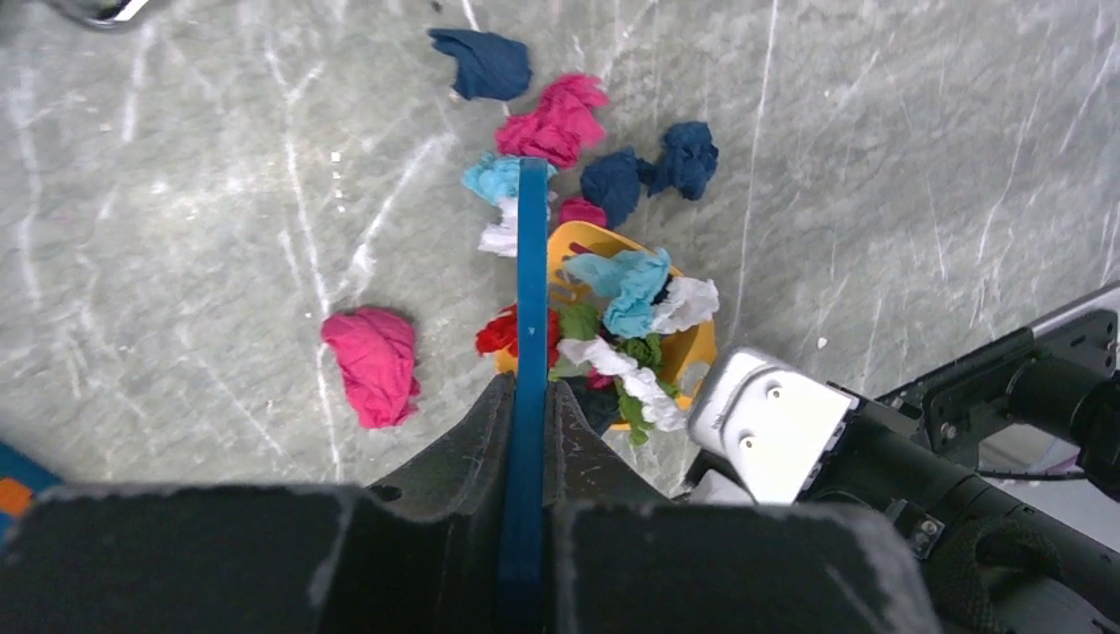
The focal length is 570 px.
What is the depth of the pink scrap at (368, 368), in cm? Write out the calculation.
True size ~ 4.4 cm
Edges: (344, 379), (413, 349)
Size in the image = sqrt((413 - 344)**2 + (379 - 349)**2) = 75 px
Distance from the camera = focal length * true size / size in the image = 570 * 4.4 / 75 = 33.4 cm
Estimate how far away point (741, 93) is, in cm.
36.8
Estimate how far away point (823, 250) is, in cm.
41.8
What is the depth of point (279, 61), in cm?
30.0
